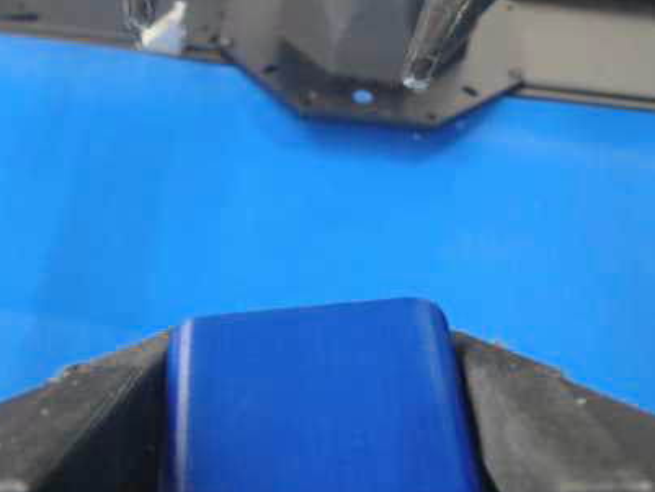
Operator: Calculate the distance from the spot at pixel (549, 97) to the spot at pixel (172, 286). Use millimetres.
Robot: 280 millimetres
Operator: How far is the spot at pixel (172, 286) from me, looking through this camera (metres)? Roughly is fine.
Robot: 0.56 metres
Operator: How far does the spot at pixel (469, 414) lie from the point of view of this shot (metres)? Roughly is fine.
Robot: 0.14 metres
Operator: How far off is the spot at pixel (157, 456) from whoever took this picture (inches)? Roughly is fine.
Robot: 5 inches
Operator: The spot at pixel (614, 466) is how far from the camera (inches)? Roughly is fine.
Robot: 4 inches
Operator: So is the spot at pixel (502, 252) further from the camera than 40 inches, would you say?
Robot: no
